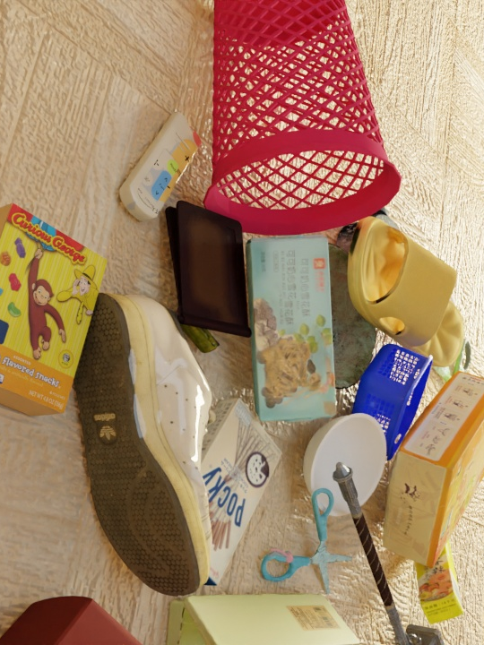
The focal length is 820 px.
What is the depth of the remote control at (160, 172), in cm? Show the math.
Edge pixels: (187, 119), (128, 212)
Actual size parallel to the image plane ≈ 10.0 cm
Size in the image = √((187 − 128)² + (212 − 119)²) = 110 px
Distance = focal length × actual size ÷ size in the image = 820 × 10.0 ÷ 110 = 74.5 cm
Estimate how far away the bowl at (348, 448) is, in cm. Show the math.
Edge pixels: (344, 415), (344, 514)
Actual size parallel to the image plane ≈ 10.4 cm
Size in the image = 514 − 415 = 99 px
Distance = focal length × actual size ÷ size in the image = 820 × 10.4 ÷ 99 = 86.1 cm
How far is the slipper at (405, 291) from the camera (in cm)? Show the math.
Edge pixels: (349, 252), (464, 334)
Actual size parallel to the image plane ≈ 15.9 cm
Size in the image = √((464 − 349)² + (334 − 252)²) = 141 px
Distance = focal length × actual size ÷ size in the image = 820 × 15.9 ÷ 141 = 92.5 cm
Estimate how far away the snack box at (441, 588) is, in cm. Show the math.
Edge pixels: (445, 545), (459, 615)
Actual size parallel to the image plane ≈ 8.2 cm
Size in the image = √((459 − 445)² + (615 − 545)²) = 71 px
Distance = focal length × actual size ÷ size in the image = 820 × 8.2 ÷ 71 = 94.7 cm
